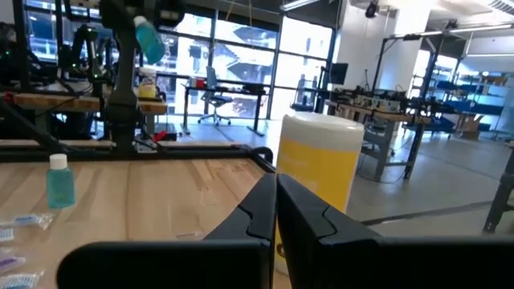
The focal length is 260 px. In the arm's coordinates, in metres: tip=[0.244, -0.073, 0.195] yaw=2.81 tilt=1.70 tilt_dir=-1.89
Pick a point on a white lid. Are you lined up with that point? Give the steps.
White lid: pixel (324, 128)
Spot straight below the gripper: below the picture
Error right in the picture ≈ 0.070 m
Error up in the picture ≈ 0.201 m
Picture right, in the arm's axes = (cos(yaw), sin(yaw)) = (cos(2.81), sin(2.81)) = (-0.946, 0.326)
Picture up, in the arm's axes = (-sin(yaw), cos(yaw)) = (-0.326, -0.946)
Move = error right * picture right + error up * picture up = 0.070 * (-0.946, 0.326) + 0.201 * (-0.326, -0.946) = (-0.132, -0.167) m
New position = tip + move = (0.244, -0.073) + (-0.132, -0.167) = (0.112, -0.240) m
Distance to move = sqrt((-0.132)^2 + (-0.167)^2) = 0.213 m
Lined up (within 0.02 m)? 0.213 >= 0.02, so no
